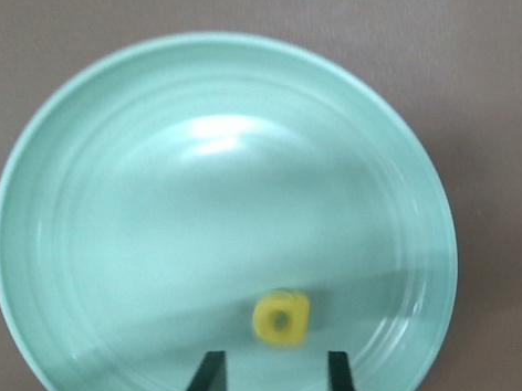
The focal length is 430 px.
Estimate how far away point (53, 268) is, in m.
0.188
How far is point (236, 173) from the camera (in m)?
0.188
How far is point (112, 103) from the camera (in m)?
0.172
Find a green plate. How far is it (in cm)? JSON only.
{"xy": [110, 220], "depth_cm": 19.1}
